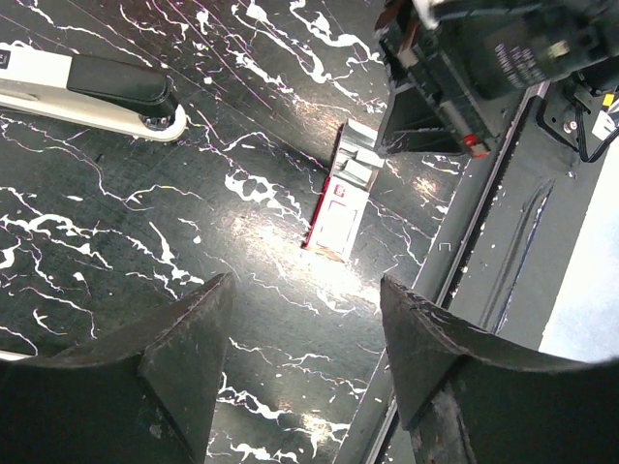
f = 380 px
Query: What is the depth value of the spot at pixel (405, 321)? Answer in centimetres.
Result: 11.4 cm
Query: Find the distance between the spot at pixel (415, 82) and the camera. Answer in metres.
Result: 0.214 m
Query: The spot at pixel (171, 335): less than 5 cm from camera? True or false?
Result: false
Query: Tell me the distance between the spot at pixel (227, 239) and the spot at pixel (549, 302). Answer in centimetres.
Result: 34.9 cm
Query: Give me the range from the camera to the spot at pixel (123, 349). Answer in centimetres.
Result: 7.6 cm
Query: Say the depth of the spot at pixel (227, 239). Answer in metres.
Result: 0.317 m
